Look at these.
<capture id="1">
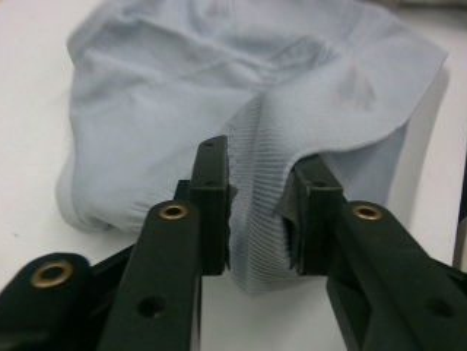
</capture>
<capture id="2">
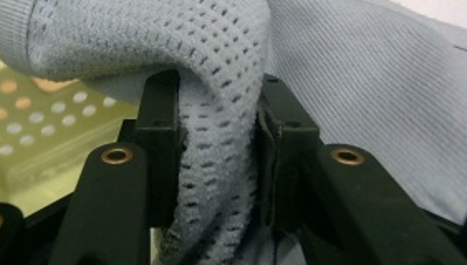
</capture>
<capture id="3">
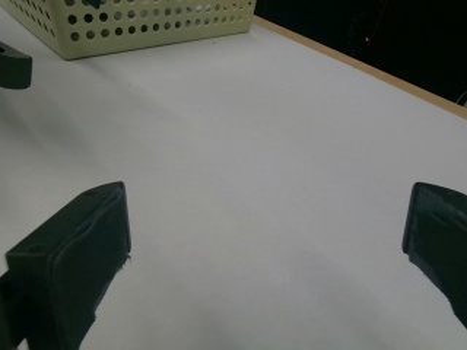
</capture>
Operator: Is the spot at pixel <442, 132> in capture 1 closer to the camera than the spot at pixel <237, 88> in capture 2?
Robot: no
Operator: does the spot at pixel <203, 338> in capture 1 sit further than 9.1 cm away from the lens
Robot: yes
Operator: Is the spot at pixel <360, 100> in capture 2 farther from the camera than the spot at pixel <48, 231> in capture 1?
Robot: no
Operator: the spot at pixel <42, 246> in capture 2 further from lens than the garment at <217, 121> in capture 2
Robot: no
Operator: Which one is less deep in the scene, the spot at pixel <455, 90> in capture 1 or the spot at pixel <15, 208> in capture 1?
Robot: the spot at pixel <15, 208> in capture 1
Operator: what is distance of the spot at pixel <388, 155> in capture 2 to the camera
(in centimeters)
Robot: 11.1 cm
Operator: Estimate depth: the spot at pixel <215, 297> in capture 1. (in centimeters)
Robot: 16.0 cm
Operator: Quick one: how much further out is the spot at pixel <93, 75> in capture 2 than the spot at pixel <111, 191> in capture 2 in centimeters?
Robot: 4.4 cm
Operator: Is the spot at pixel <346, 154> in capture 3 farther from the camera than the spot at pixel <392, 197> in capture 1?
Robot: yes
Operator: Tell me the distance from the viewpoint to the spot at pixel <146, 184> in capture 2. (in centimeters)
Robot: 6.5 cm
